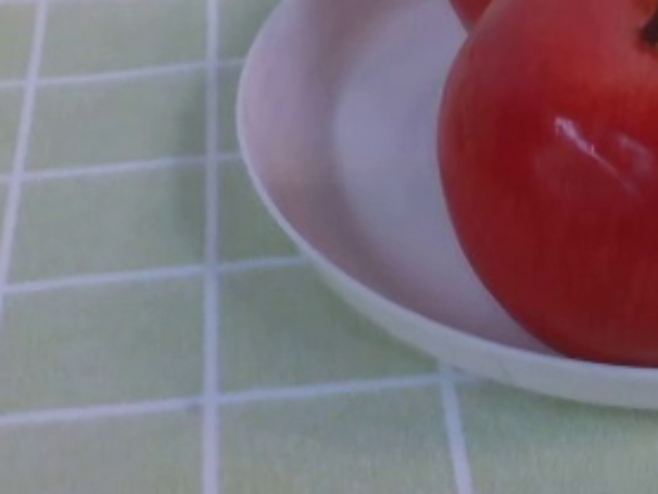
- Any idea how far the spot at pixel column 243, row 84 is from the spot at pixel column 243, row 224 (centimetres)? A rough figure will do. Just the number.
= 3
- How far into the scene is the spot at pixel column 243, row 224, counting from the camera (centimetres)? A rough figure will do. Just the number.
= 32
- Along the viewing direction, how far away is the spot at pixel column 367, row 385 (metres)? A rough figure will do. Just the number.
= 0.28
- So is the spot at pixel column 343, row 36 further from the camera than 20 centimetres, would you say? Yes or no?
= Yes
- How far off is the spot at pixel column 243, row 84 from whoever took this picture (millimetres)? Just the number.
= 329
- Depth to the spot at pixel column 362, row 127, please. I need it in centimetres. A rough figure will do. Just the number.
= 34
